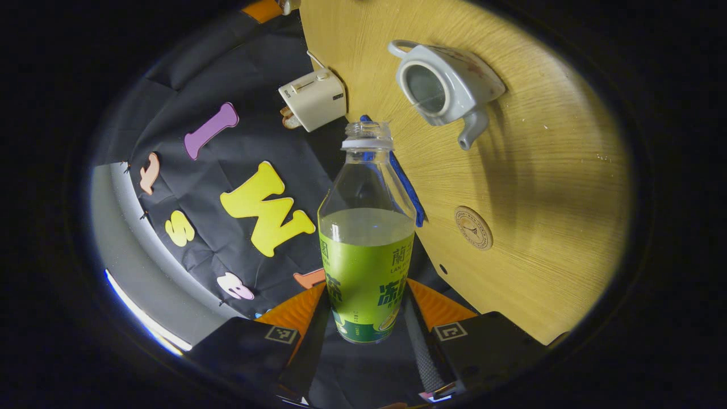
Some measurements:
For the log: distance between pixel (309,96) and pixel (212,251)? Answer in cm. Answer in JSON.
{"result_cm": 84.4}
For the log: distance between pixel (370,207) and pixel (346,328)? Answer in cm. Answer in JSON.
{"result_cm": 11.0}
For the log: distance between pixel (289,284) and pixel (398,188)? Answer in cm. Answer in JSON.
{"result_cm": 81.5}
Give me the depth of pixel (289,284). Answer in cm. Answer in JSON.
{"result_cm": 70.8}
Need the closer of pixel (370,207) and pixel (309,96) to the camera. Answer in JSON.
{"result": "pixel (370,207)"}
